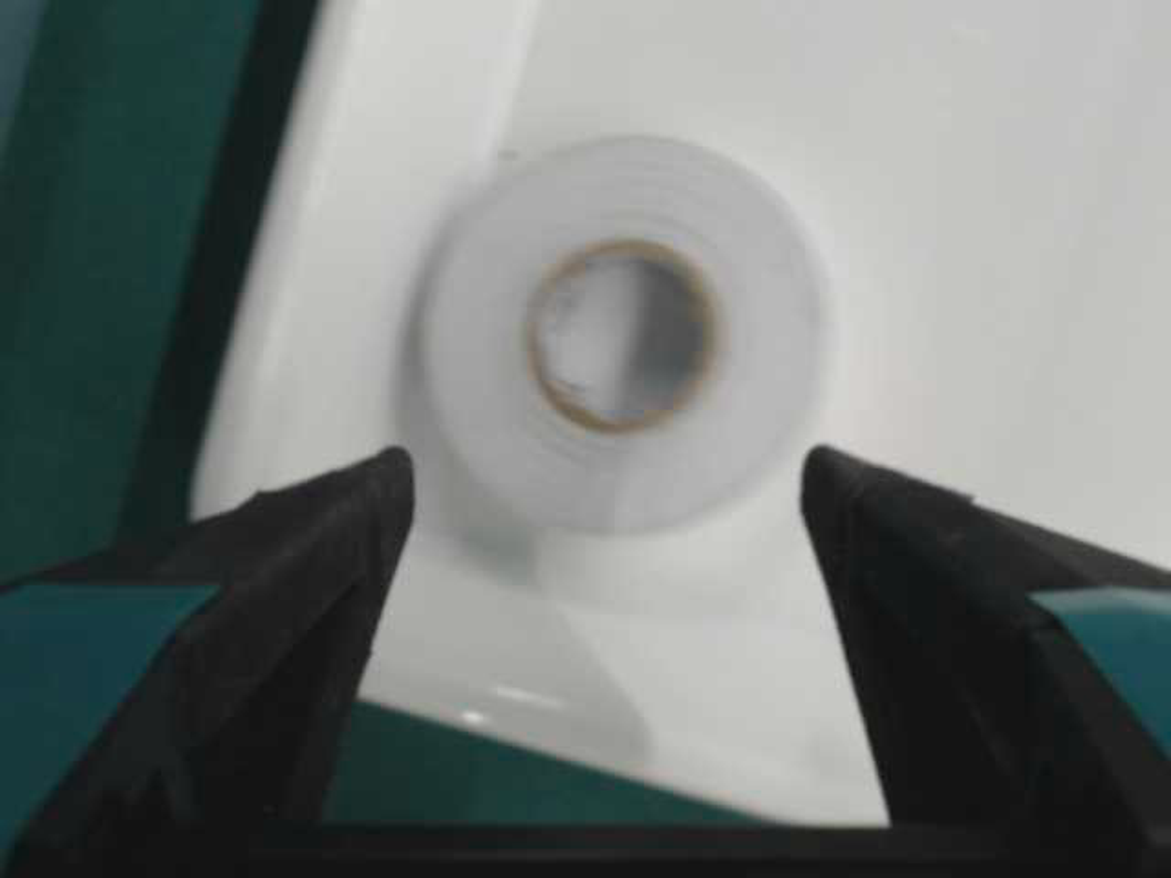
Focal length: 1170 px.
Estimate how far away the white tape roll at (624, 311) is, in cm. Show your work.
Real size ≈ 7.4 cm
Edges: (423, 343), (822, 326)
Size in the image = √((822 - 423)² + (343 - 326)²) = 399 px
Distance = focal length · real size / size in the image = 1170 · 7.4 / 399 = 21.7 cm
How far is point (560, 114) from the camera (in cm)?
23.8
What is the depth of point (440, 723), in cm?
23.9
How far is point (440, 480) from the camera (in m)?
0.24
